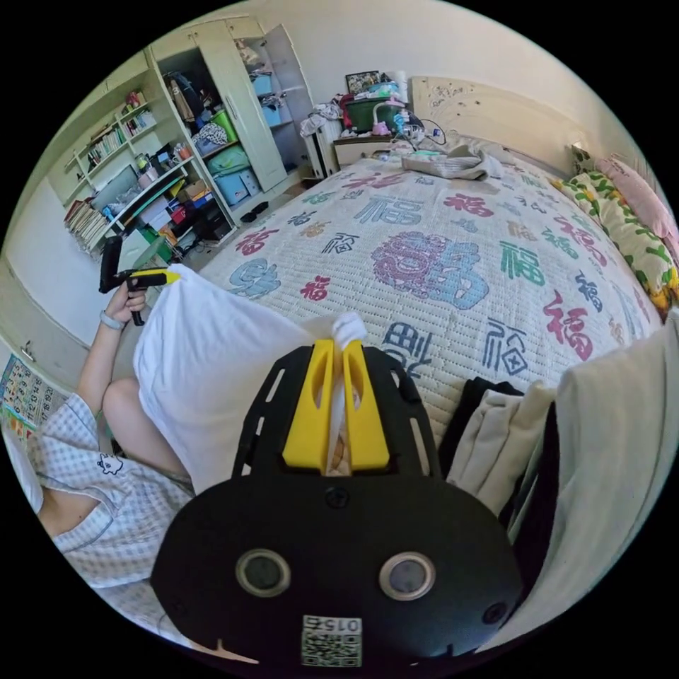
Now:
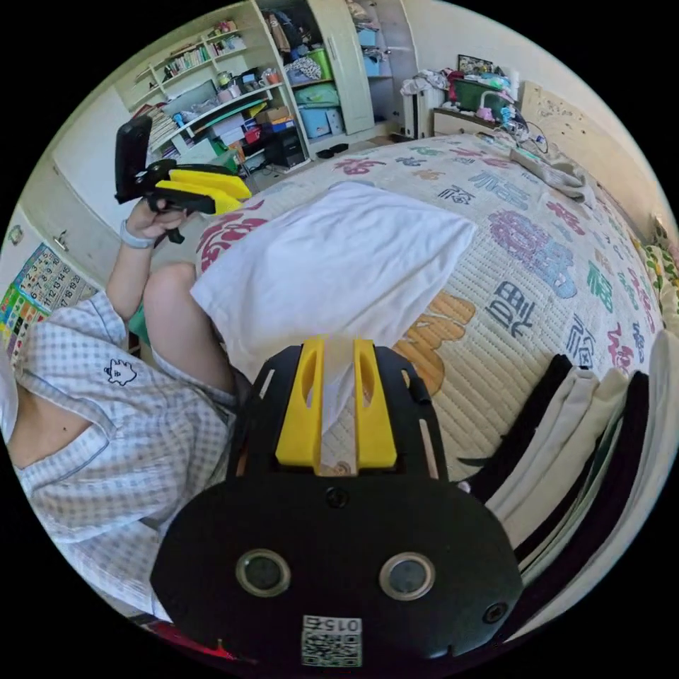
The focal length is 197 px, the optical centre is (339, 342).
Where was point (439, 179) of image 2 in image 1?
[324, 231]
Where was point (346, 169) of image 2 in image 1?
[245, 249]
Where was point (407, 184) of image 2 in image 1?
[295, 250]
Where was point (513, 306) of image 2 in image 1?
[406, 348]
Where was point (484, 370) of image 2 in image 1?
hidden
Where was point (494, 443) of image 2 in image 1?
hidden
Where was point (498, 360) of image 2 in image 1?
hidden
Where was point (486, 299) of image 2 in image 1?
hidden
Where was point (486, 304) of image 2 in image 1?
hidden
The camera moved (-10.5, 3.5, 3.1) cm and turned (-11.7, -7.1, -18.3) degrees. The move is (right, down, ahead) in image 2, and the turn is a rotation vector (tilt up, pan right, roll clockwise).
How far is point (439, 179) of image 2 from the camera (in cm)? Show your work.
In image 1: (324, 231)
Lens distortion: too large to triangulate
Estimated depth ≈ 29.4 cm
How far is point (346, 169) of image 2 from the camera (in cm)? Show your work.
In image 1: (245, 249)
Lens distortion: too large to triangulate
Estimated depth ≈ 36.3 cm
